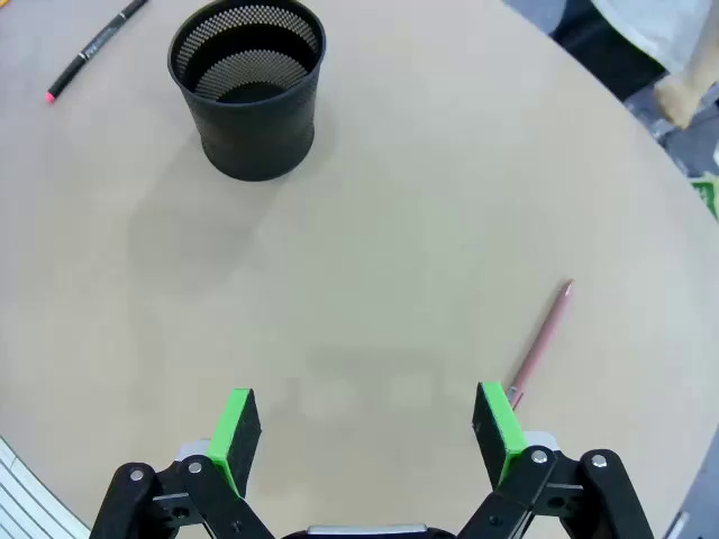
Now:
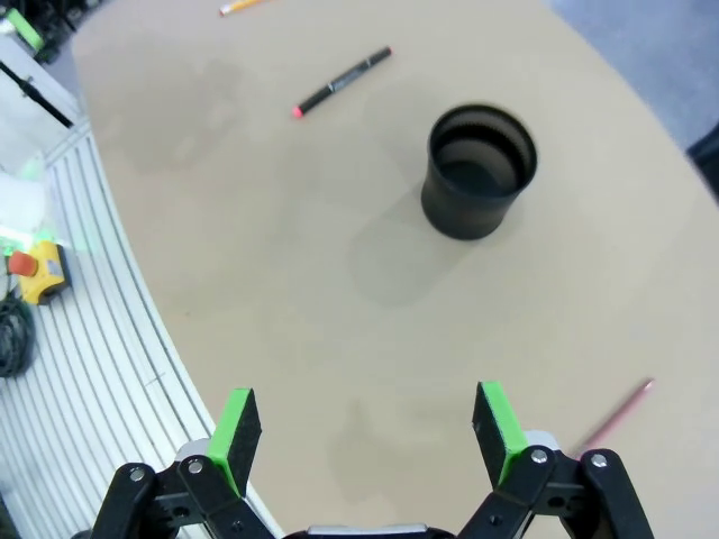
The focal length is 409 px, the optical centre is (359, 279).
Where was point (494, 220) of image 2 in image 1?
[299, 133]
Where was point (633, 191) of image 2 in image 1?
[476, 66]
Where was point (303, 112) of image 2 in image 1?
[56, 94]
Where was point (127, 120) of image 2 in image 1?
out of view
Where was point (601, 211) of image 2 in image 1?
[442, 97]
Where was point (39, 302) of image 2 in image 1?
out of view
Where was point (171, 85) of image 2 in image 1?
out of view
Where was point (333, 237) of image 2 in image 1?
[109, 229]
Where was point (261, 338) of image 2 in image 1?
[67, 384]
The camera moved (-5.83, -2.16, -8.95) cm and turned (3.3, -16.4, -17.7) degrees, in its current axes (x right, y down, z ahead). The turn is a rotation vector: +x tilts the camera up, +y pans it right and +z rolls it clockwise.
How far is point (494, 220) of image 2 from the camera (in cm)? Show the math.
Same point in image 1: (299, 133)
Lens distortion: too large to triangulate
Depth ≈ 32.8 cm
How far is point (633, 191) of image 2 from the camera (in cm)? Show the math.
Same point in image 1: (476, 66)
Lens distortion: too large to triangulate
Depth ≈ 36.5 cm
